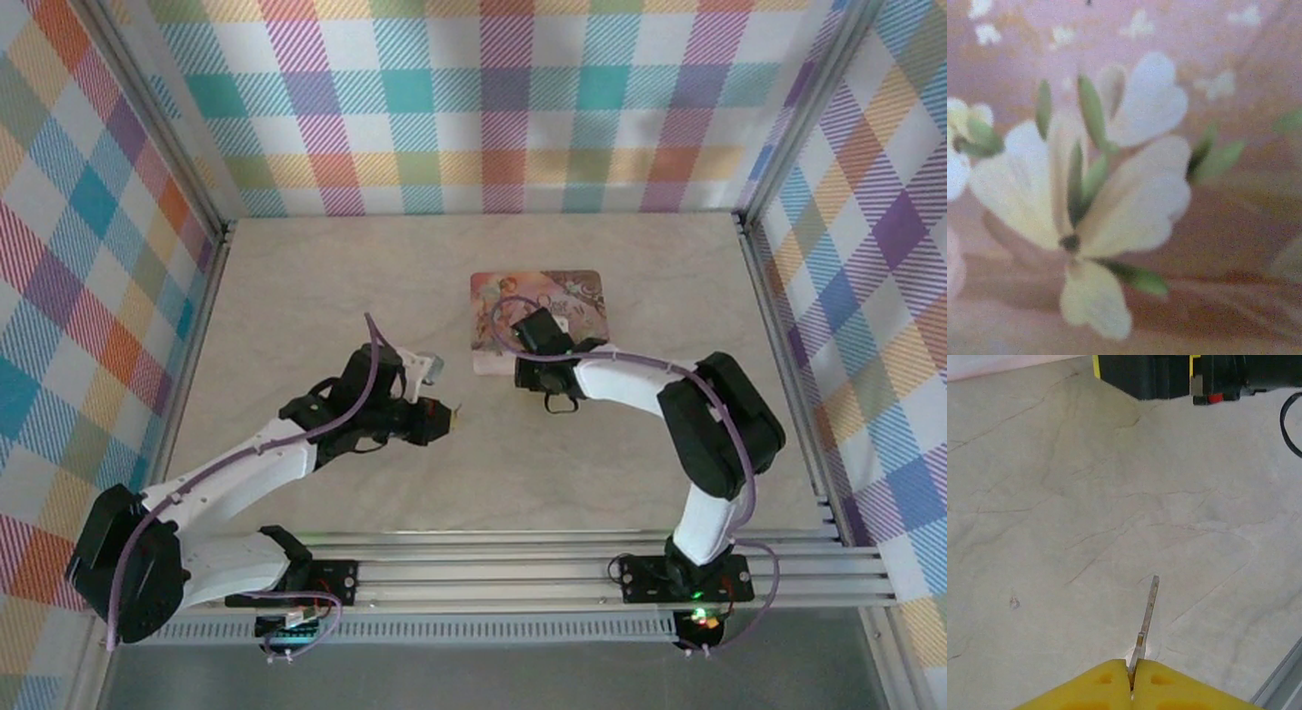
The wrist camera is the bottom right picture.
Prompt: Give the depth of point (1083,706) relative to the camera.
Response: 7.0 centimetres or so.

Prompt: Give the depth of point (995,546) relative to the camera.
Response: 19.9 centimetres or so.

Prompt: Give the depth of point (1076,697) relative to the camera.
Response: 7.1 centimetres or so.

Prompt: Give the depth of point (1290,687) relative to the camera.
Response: 30.5 centimetres or so.

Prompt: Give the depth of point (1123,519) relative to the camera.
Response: 24.8 centimetres or so.

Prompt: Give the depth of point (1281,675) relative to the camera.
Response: 30.2 centimetres or so.

